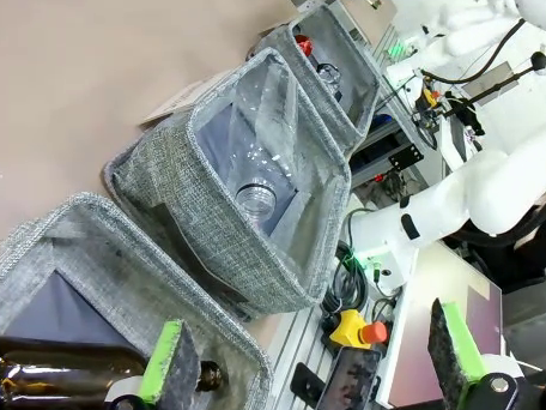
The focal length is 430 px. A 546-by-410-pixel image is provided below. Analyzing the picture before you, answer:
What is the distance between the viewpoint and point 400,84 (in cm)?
179.3

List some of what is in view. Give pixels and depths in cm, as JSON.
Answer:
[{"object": "Bottle basket", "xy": [92, 259], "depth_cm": 33.5}]

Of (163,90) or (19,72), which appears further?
(163,90)

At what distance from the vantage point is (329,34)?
2.837ft

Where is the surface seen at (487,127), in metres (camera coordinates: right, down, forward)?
(1.698, -0.617, 3.123)

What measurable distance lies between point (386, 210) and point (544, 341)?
254.3cm

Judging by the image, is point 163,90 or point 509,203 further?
point 509,203

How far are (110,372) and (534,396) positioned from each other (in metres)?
0.267

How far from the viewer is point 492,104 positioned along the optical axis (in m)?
3.022

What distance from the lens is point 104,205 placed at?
29.7 cm

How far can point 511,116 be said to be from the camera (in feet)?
9.856

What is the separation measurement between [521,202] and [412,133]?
1219 mm

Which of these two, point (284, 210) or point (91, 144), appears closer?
point (91, 144)

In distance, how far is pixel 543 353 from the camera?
8.337 ft

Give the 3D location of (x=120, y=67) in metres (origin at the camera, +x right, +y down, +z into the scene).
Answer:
(-0.177, -0.157, 0.465)

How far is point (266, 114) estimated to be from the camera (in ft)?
1.978

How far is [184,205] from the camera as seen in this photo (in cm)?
35.9

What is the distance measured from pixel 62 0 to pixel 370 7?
1.897 m
